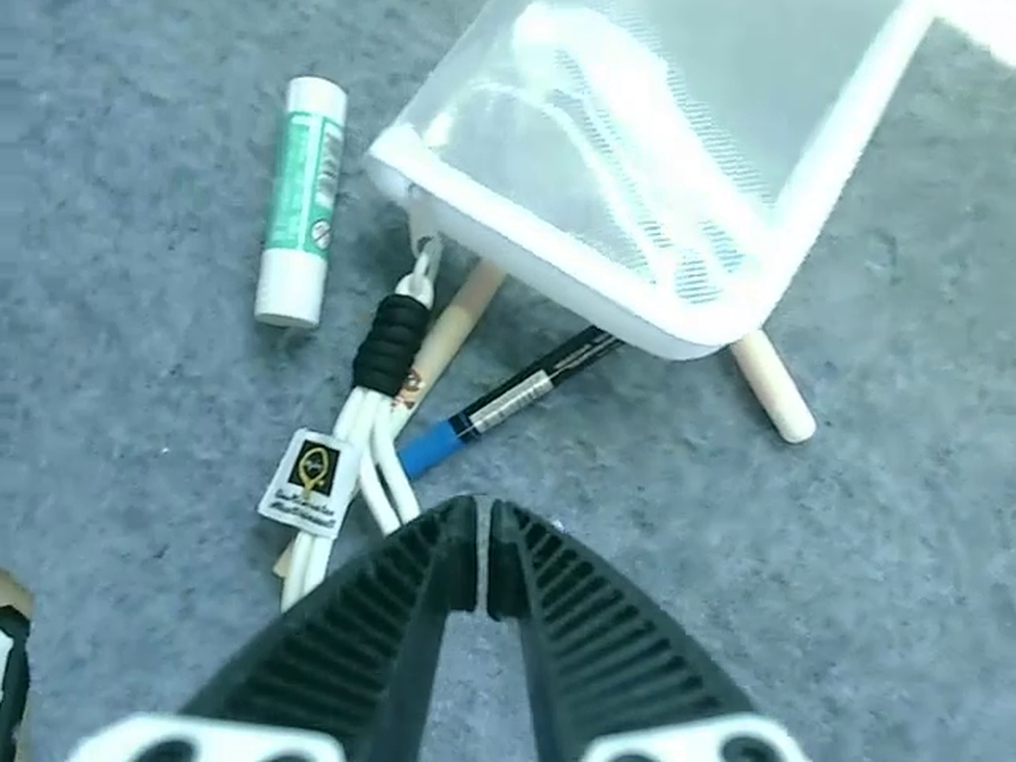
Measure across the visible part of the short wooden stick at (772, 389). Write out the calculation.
True size ≈ 1.2 cm
Opposite edges: (757, 398), (790, 379)
Size in the image = √((790 − 757)² + (398 − 379)²) = 38 px
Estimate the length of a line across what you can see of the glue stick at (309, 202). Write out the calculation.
True size ≈ 1.8 cm
Opposite edges: (274, 198), (333, 206)
Size in the image = √((333 − 274)² + (206 − 198)²) = 60 px
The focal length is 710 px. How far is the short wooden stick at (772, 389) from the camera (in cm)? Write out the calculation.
Depth = focal length × true size ÷ size in the image = 710 × 1.2 ÷ 38 = 22.4 cm
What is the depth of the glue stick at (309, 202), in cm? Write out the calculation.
Depth = focal length × true size ÷ size in the image = 710 × 1.8 ÷ 60 = 21.3 cm
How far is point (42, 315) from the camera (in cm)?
23.9
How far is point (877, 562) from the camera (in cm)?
22.9
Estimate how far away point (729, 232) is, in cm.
20.9
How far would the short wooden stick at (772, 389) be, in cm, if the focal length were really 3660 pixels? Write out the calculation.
Depth = focal length × true size ÷ size in the image = 3660 × 1.2 ÷ 38 = 115.6 cm
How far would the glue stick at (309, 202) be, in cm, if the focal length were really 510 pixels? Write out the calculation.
Depth = focal length × true size ÷ size in the image = 510 × 1.8 ÷ 60 = 15.3 cm
